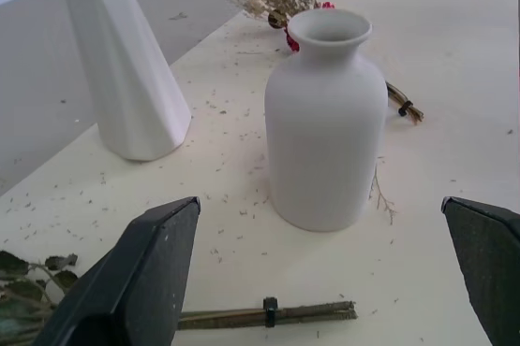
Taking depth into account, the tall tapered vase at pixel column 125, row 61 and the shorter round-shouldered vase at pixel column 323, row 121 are 159 millimeters apart.
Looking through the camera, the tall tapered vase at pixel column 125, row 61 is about 265 millimeters away.
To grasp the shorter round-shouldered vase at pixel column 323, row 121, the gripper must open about 70 millimeters.
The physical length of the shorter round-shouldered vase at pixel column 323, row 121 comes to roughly 142 millimeters.
